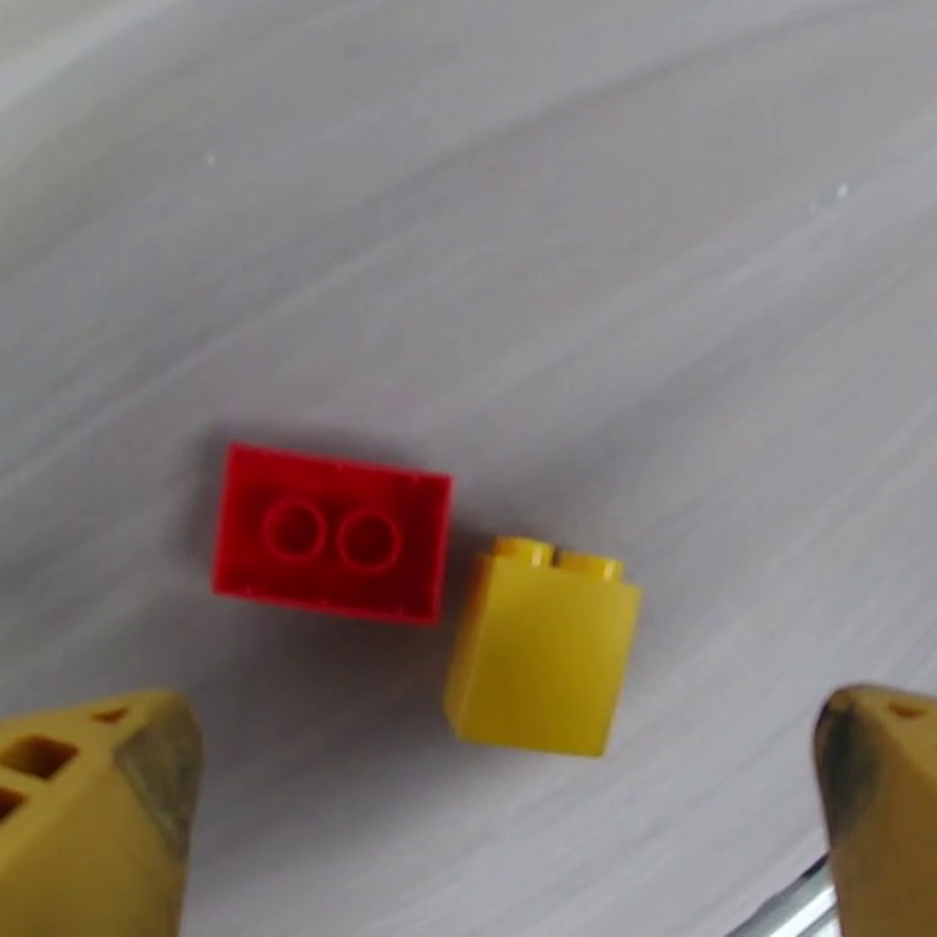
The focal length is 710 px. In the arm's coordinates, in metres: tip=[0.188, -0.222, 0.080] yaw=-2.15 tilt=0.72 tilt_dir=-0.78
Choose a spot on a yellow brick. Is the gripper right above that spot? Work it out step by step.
Yellow brick: pixel (547, 627)
Going straight down, the gripper lands at: (467, 691)
Gap right in the picture ≈ 0.015 m
Gap up in the picture ≈ 0.013 m
Picture right, in the arm's axes = (cos(yaw), sin(yaw)) = (cos(-2.15), sin(-2.15)) = (-0.547, -0.837)
Picture up, in the arm's axes = (-sin(yaw), cos(yaw)) = (0.837, -0.547)
Move = gap right × picture right + gap up × picture up = 0.015 × (-0.547, -0.837) + 0.013 × (0.837, -0.547) = (0.003, -0.020) m
Goal = tip + move = (0.188, -0.222) + (0.003, -0.020) = (0.191, -0.242) m
Length of the move = √(0.003² + (-0.020)²) = 0.02022 m
Lined up (within 0.02 m)? 0.02022 ≥ 0.02, so no
